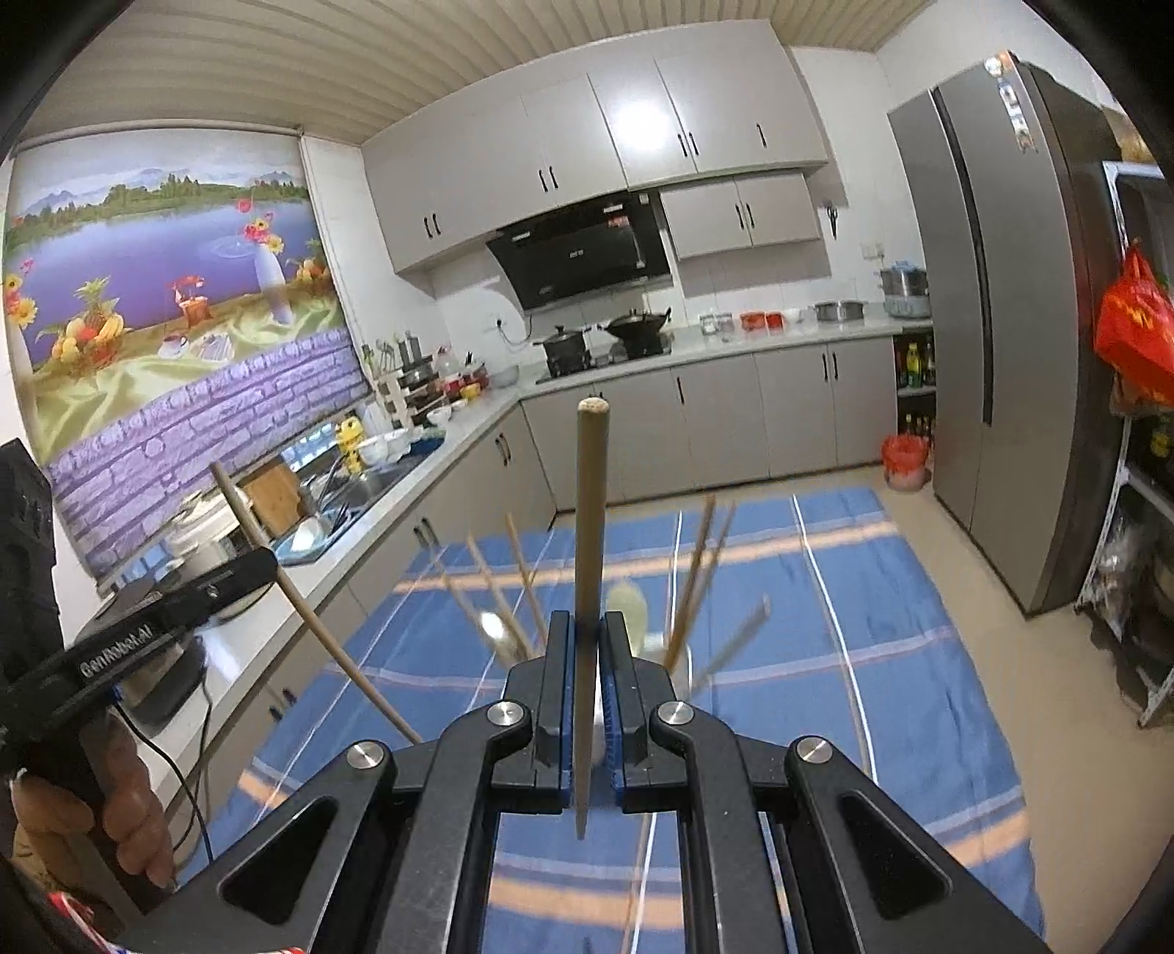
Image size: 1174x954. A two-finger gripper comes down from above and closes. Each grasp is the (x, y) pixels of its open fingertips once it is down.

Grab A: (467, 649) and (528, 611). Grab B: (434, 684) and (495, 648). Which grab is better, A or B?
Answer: A

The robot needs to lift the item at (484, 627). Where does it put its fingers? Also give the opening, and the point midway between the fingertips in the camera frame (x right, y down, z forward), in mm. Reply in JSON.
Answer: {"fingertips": [[474, 649], [522, 614]], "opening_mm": 55, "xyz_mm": [-72, 111, 388]}

